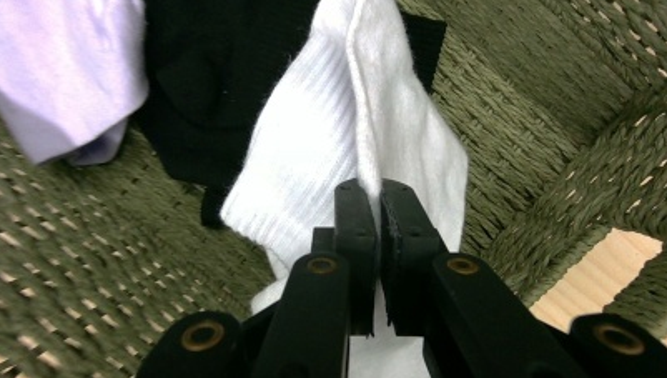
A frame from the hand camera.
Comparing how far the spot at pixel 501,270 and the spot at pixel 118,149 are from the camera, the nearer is the spot at pixel 501,270.
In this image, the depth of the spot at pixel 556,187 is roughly 19.6 centimetres.
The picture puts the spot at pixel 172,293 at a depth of 18.9 centimetres.
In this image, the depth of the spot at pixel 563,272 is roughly 15.0 centimetres.
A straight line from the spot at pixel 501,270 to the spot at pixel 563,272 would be 3.4 centimetres long.
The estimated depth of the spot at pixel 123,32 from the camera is 17.1 centimetres.
